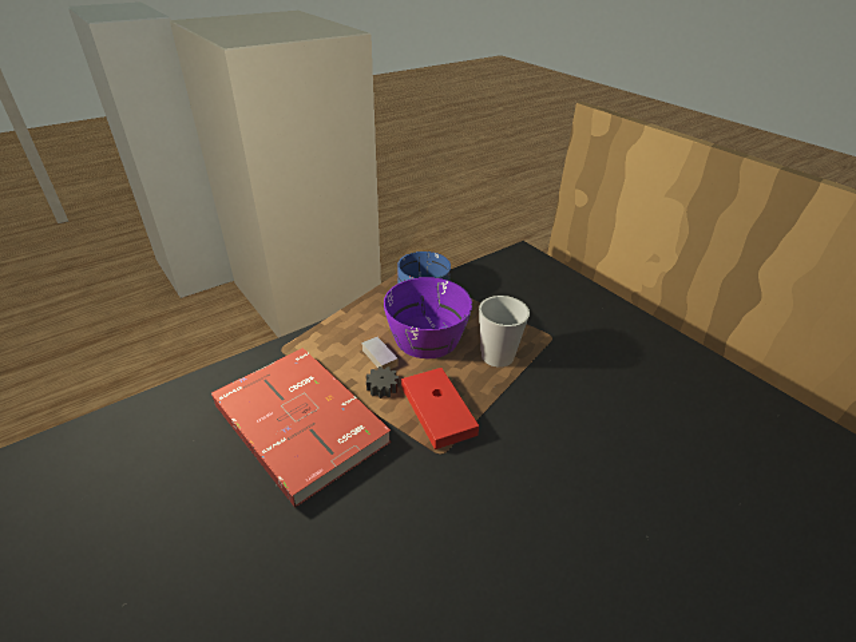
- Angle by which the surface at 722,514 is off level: 0°
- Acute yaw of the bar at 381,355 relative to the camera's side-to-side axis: 56°
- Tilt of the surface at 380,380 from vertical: 88°
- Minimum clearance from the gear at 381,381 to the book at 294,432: 3 centimeters
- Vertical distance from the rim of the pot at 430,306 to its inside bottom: 7 centimeters
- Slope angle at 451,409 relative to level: 0°
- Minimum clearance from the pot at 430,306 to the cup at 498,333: 2 centimeters
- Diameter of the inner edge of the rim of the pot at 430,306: 15 centimeters
